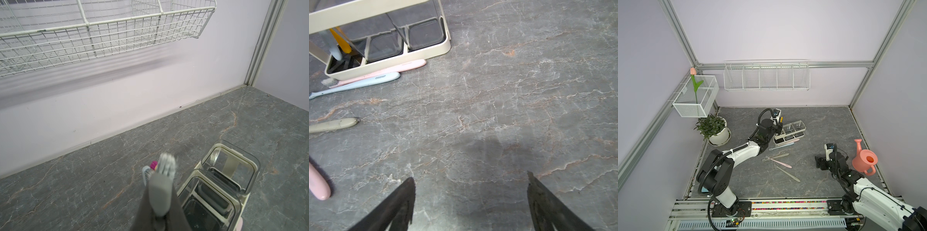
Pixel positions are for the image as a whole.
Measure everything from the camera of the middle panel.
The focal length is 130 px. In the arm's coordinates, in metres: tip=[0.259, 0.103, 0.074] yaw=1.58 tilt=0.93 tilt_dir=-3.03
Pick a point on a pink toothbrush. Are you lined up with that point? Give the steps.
Pink toothbrush: pixel (396, 68)
Going straight down, the gripper lands at: (477, 184)
Gap right in the image: about -0.140 m
Gap up in the image: about 0.169 m
Image right, in the arm's axes = (cos(yaw), sin(yaw)) = (cos(1.58), sin(1.58)) = (-0.009, 1.000)
Image up, in the arm's axes = (-sin(yaw), cos(yaw)) = (-1.000, -0.009)
Move = gap right * image right + gap up * image up = -0.140 * (-0.009, 1.000) + 0.169 * (-1.000, -0.009) = (-0.168, -0.142) m
Goal = tip + move = (0.259, 0.103) + (-0.168, -0.142) = (0.091, -0.039) m
Distance to move = sqrt((-0.168)^2 + (-0.142)^2) = 0.220 m
Lined up (within 0.02 m)? 0.220 >= 0.02, so no
